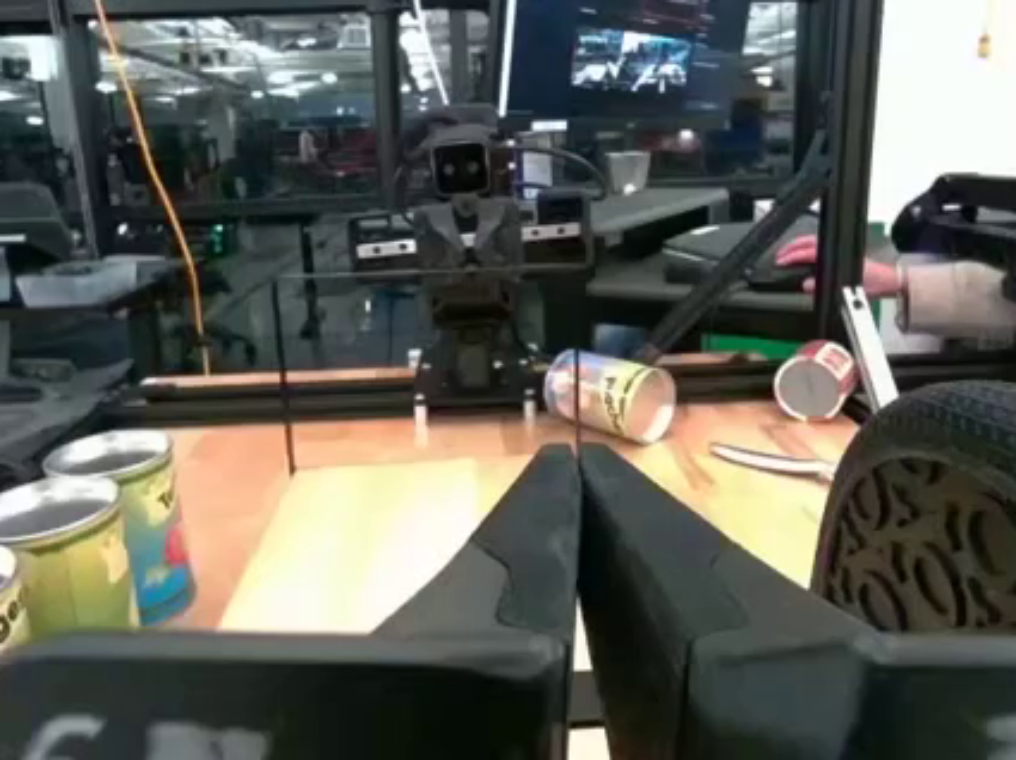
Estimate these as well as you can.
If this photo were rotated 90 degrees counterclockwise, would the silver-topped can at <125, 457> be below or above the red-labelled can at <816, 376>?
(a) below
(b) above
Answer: a
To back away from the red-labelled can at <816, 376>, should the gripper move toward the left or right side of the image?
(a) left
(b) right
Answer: a
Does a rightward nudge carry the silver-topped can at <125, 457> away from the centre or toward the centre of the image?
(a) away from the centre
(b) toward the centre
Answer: b
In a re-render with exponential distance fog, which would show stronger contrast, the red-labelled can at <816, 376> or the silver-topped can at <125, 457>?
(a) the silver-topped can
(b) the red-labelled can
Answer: a
